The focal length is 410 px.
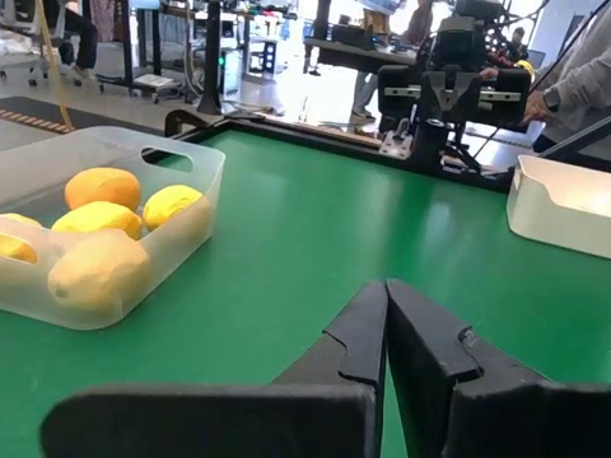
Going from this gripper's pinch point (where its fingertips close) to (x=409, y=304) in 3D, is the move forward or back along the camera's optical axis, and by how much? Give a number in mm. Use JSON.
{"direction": "back", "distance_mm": 22}

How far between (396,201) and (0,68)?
564.1 cm

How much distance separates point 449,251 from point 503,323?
0.420ft

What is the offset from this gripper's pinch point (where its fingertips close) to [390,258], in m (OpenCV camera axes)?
(0.069, 0.011, 0.323)

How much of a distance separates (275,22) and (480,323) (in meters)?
4.862

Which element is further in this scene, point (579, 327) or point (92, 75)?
point (92, 75)

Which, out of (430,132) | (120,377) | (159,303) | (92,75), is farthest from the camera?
(92,75)

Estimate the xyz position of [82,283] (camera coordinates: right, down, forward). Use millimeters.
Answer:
(-144, 35, 280)

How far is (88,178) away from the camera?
393 mm

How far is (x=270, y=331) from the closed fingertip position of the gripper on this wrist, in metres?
0.219

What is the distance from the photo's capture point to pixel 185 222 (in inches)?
14.50

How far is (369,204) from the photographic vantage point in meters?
0.554

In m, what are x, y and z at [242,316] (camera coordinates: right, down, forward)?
(-0.048, 0.068, 0.327)

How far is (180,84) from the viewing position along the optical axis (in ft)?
15.980

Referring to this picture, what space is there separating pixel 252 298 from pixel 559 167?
513mm

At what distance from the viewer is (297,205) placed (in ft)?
1.711

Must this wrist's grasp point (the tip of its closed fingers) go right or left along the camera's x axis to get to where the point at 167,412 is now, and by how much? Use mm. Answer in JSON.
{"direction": "left", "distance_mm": 33}

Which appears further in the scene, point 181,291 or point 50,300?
point 181,291

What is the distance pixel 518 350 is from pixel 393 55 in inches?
45.72

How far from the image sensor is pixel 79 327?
29.5 cm

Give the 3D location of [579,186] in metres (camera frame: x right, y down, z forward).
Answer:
(0.412, -0.064, 0.580)

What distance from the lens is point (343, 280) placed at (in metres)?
0.386

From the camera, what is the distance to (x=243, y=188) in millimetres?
549

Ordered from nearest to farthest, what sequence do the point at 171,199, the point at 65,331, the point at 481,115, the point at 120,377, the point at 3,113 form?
the point at 120,377 < the point at 65,331 < the point at 171,199 < the point at 481,115 < the point at 3,113

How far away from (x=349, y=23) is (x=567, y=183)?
1.094 metres

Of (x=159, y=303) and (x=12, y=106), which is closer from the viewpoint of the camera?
(x=159, y=303)

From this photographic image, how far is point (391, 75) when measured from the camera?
0.529 meters
